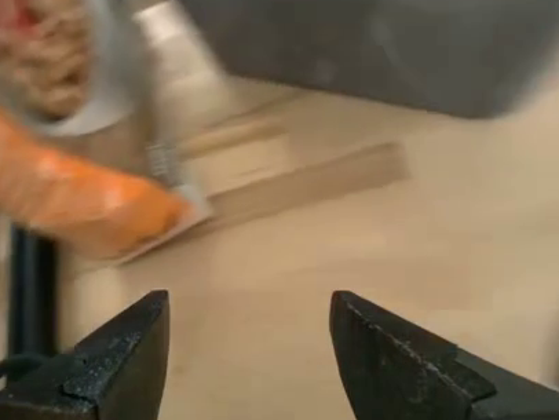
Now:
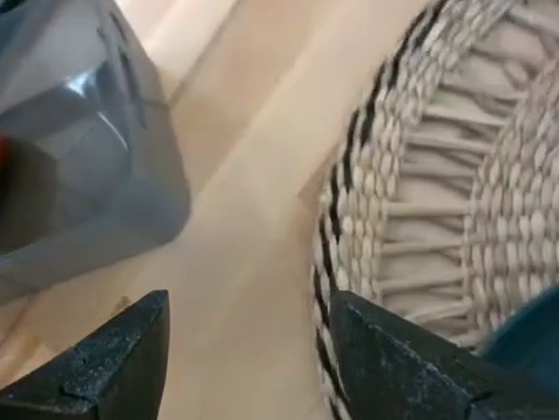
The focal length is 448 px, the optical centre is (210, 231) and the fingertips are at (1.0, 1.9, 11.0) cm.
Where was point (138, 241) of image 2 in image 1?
[444, 93]
